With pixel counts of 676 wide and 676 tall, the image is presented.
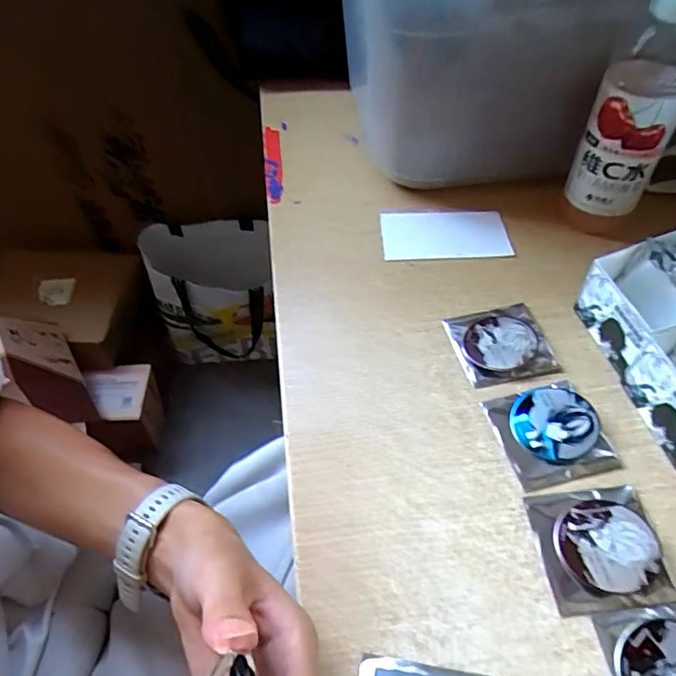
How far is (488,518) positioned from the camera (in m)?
0.34

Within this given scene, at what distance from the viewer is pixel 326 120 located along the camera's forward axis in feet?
2.06

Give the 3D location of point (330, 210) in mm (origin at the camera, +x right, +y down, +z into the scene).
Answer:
(-8, -142, 597)

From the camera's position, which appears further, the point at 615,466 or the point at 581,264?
the point at 581,264

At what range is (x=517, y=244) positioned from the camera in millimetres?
525

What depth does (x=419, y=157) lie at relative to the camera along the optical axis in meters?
0.88

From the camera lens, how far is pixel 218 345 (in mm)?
1362

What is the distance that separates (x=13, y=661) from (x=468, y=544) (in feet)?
1.03

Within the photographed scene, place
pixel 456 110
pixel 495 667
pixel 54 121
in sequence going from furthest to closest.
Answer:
pixel 54 121 → pixel 456 110 → pixel 495 667

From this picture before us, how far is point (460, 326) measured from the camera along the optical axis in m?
0.44

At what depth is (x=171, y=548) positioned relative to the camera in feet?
1.02

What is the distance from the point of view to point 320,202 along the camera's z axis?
0.61 m

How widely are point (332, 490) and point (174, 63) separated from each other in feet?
3.51

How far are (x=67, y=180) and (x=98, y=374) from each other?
0.51 metres

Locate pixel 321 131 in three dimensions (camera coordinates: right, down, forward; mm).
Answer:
(-20, -246, 636)

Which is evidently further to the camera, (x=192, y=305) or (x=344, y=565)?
(x=192, y=305)

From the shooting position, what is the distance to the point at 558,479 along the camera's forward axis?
353 mm

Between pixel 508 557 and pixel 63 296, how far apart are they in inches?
48.50

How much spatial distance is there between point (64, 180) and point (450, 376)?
1.26 m

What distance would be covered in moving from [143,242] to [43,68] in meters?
0.42

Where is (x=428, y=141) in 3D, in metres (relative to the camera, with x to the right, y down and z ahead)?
(0.139, -0.302, 0.822)

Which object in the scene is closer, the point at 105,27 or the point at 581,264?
the point at 581,264

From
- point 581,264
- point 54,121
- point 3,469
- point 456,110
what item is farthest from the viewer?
point 54,121
